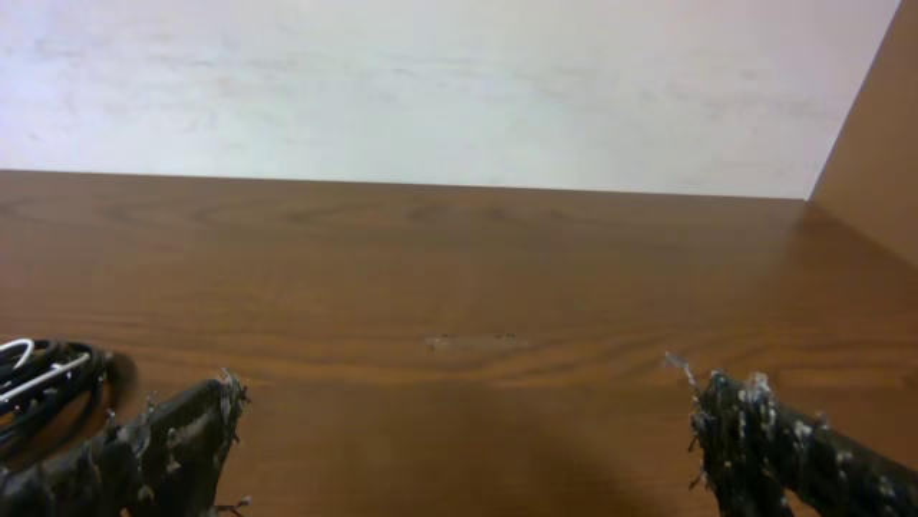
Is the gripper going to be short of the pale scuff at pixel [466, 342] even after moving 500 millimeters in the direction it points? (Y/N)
N.
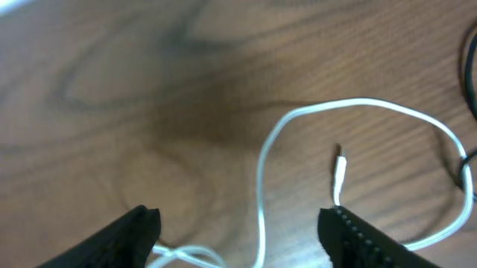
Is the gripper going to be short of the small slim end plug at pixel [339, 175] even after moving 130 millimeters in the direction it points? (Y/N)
N.
